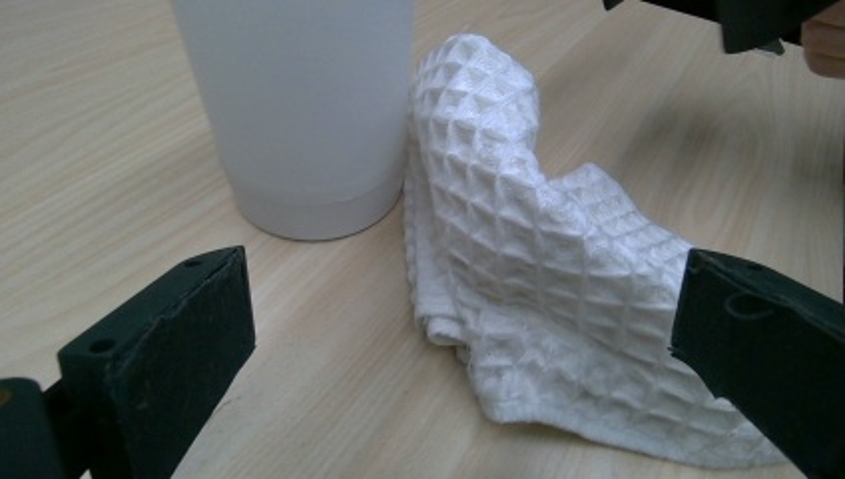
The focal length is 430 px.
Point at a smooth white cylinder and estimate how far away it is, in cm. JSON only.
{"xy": [299, 62], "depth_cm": 13.4}
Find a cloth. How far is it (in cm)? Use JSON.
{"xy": [547, 270], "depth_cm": 11.0}
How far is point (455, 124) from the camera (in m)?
0.14
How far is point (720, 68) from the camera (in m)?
0.33
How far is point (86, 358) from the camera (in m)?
0.05
